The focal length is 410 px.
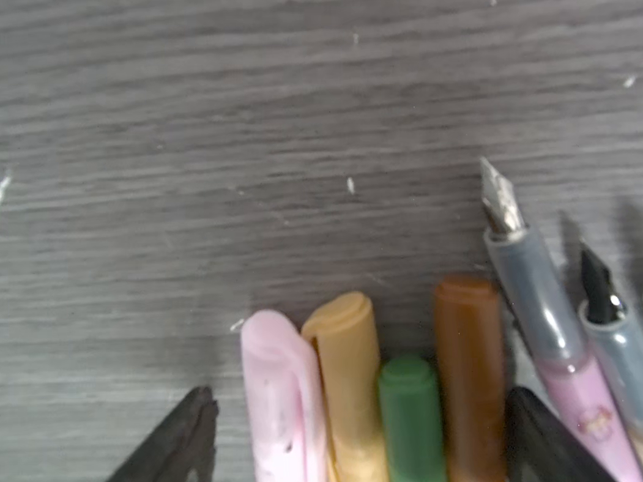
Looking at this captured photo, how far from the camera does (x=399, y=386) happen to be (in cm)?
8.6

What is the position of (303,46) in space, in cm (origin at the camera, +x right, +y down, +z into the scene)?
(-0.3, -3.5, 7.5)

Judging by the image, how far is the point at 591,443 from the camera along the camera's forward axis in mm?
91

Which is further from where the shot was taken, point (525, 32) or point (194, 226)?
point (194, 226)

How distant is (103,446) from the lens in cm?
12.5

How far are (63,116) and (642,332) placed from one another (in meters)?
0.129

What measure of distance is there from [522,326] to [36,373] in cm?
12.0

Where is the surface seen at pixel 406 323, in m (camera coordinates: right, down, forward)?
(0.020, 0.017, 0.097)

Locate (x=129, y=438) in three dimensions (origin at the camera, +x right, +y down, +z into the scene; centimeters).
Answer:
(-5.1, 4.8, 12.3)

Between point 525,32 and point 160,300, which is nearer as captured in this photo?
point 525,32

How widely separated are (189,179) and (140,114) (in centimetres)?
1.6

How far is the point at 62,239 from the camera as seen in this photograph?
0.330 ft

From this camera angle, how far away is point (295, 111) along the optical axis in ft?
0.264

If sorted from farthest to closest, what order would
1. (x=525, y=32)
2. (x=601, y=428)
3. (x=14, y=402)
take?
(x=14, y=402) → (x=601, y=428) → (x=525, y=32)

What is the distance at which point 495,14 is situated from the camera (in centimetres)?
6.8

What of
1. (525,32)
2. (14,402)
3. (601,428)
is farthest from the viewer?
(14,402)

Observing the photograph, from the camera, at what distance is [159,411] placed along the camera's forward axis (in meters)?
0.117

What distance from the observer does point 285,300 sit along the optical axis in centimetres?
9.9

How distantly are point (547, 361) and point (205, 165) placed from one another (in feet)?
0.267

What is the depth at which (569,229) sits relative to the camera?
0.270 ft

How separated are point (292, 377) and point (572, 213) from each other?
0.218 ft
